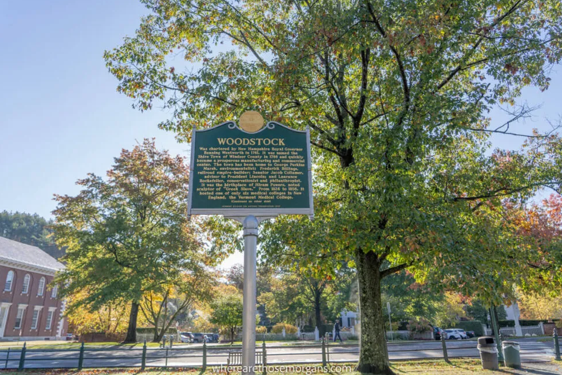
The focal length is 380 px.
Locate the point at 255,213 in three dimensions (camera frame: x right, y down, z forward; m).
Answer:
(-0.48, 0.50, 7.27)

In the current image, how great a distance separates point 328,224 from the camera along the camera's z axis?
1097cm

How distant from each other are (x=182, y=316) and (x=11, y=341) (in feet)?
115

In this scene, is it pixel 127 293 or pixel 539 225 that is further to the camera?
pixel 127 293

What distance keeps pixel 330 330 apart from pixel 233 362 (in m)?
36.3

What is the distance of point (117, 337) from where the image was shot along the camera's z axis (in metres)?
39.3

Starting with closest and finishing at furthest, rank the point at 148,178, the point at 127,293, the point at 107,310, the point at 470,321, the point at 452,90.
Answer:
the point at 452,90
the point at 127,293
the point at 148,178
the point at 107,310
the point at 470,321

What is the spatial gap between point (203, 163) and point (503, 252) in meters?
8.75

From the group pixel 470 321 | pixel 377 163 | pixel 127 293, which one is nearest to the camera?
pixel 377 163

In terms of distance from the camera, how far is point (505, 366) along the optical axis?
14.2 metres

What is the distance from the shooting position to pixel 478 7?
1094 cm

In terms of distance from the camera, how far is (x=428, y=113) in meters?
10.6

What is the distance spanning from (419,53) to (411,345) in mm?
23320

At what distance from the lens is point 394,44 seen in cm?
1043

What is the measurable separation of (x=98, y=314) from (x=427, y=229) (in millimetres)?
34107

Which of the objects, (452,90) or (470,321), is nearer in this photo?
(452,90)

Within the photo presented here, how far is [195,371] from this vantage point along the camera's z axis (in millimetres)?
15226

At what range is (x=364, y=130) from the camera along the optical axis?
1141 centimetres

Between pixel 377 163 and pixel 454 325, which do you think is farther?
pixel 454 325

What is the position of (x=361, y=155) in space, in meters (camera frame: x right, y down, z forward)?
(2.28, -0.92, 10.71)

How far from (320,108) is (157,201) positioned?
21510mm

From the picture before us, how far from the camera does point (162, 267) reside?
1076 inches

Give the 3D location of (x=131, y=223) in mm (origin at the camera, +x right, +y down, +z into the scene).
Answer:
(-10756, 2576, 27334)
